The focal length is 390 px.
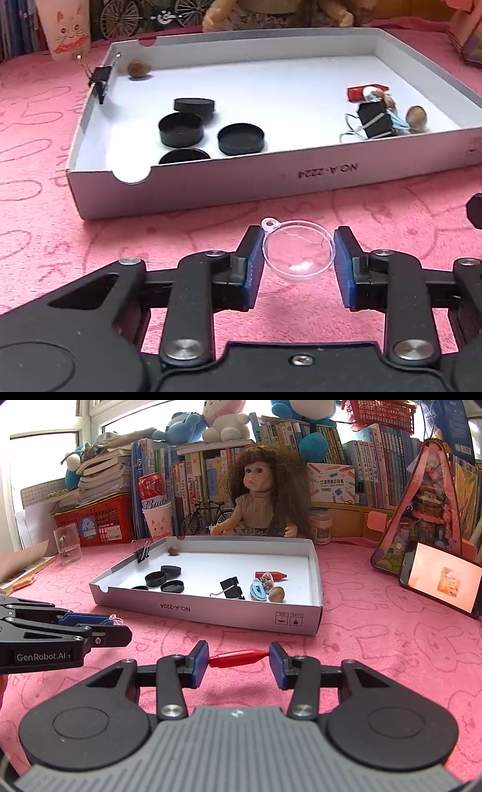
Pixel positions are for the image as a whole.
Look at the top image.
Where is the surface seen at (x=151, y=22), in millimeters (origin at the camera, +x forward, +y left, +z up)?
(493, 130, 232)

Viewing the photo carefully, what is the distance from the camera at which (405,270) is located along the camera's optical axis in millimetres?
91

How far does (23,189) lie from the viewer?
0.245 meters

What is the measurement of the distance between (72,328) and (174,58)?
36.5 centimetres

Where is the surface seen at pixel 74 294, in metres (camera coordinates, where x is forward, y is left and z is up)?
(0.085, 0.040, -0.024)

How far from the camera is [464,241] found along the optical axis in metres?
0.202

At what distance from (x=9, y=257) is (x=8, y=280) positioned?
17 millimetres

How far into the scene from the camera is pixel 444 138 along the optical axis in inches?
9.04

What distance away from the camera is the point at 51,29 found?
15.89 inches

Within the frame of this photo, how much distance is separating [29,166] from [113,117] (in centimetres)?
8.2

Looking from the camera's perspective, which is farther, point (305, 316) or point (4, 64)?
point (4, 64)

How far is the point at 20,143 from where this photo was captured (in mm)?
290

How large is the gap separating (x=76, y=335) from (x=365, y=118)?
0.792 feet

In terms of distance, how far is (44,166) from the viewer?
0.266 m

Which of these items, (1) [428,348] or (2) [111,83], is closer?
(1) [428,348]

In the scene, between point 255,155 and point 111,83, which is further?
point 111,83

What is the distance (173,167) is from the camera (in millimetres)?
204
